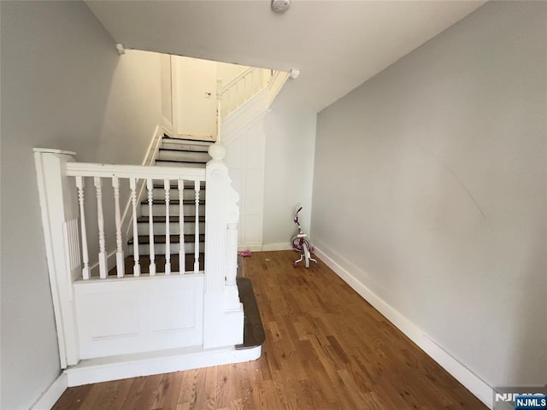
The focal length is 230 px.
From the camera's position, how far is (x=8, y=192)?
0.96 metres

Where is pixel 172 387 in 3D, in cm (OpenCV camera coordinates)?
(-58, 104, 129)

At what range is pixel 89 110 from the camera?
1.64 metres

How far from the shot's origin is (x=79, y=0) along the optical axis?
4.60 feet

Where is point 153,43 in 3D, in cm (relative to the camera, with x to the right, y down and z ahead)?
(-98, -132, 186)

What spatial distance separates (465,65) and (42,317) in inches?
107

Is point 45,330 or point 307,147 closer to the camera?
point 45,330

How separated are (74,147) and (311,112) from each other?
289cm

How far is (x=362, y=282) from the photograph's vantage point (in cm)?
233

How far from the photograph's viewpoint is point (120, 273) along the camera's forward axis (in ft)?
4.41

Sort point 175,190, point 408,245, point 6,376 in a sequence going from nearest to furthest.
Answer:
point 6,376, point 408,245, point 175,190

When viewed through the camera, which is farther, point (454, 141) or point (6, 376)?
point (454, 141)

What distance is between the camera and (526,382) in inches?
43.3

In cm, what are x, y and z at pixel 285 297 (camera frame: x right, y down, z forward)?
(11, 91, 224)

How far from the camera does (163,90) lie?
12.7 ft

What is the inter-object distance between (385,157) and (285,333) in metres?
1.71

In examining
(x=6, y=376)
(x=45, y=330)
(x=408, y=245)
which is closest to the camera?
(x=6, y=376)

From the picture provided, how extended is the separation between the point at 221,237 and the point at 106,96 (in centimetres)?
161

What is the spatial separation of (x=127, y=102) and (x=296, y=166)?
228 cm

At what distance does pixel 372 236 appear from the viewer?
2195mm

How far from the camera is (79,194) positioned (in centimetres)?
125

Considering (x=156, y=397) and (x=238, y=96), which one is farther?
(x=238, y=96)

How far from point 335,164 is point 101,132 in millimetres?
2467
